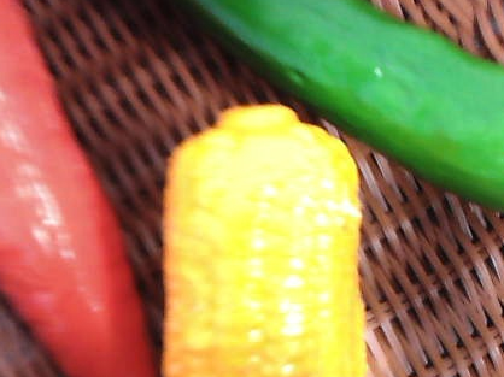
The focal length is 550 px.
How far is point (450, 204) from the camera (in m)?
0.162
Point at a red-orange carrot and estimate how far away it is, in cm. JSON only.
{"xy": [12, 205], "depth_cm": 12.6}
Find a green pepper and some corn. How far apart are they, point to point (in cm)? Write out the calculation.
Green pepper: pixel (409, 84), depth ≈ 13.5 cm
Corn: pixel (264, 337), depth ≈ 11.0 cm
Difference in the image plane ≈ 6.8 cm
Depth difference = 13.5 - 11.0 = 2.5 cm
Total distance = sqrt(difference in the image plane^2 + depth difference^2) = sqrt(6.8^2 + 2.5^2) = 7.2 cm
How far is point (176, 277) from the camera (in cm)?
11.6
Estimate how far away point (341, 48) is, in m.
0.139
